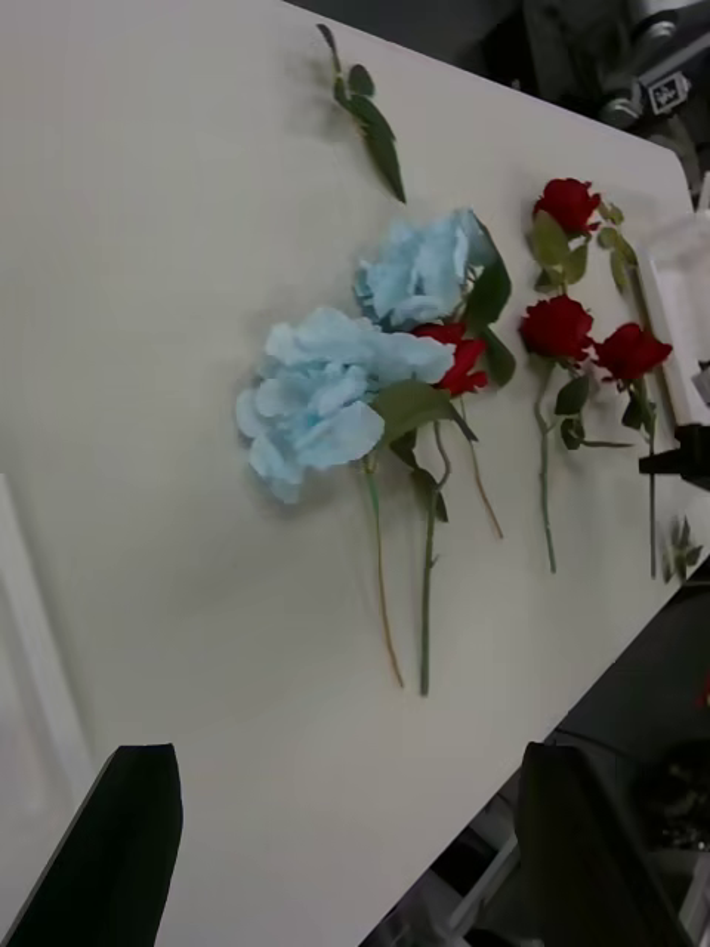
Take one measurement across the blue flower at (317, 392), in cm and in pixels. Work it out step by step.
Real span ≈ 12.9 cm
Edges: (250, 464), (379, 329)
Span in pixels = √((379 - 250)² + (464 - 329)²) = 187 px
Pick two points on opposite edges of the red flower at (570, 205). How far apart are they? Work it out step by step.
Real span ≈ 7.1 cm
Edges: (538, 202), (595, 209)
Span in pixels = √((595 - 538)² + (209 - 202)²) = 57 px
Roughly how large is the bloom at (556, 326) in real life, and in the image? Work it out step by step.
Real span ≈ 7.1 cm
Edges: (522, 321), (588, 331)
Span in pixels = √((588 - 522)² + (331 - 321)²) = 67 px
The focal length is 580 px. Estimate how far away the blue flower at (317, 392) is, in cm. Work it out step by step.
Depth = focal length · real span / span in pixels = 580 · 12.9 / 187 = 40.0 cm
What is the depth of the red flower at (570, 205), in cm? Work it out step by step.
Depth = focal length · real span / span in pixels = 580 · 7.1 / 57 = 72.2 cm
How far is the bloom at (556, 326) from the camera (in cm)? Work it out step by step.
Depth = focal length · real span / span in pixels = 580 · 7.1 / 67 = 61.5 cm
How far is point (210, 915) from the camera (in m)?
0.342
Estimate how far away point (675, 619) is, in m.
2.541
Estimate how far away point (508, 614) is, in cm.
57.1
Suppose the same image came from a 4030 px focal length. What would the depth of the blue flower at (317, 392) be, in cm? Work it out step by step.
Depth = focal length · real span / span in pixels = 4030 · 12.9 / 187 = 278.0 cm
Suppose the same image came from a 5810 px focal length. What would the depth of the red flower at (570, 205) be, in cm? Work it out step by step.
Depth = focal length · real span / span in pixels = 5810 · 7.1 / 57 = 723.7 cm
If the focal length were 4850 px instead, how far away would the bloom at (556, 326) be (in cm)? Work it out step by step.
Depth = focal length · real span / span in pixels = 4850 · 7.1 / 67 = 514.0 cm
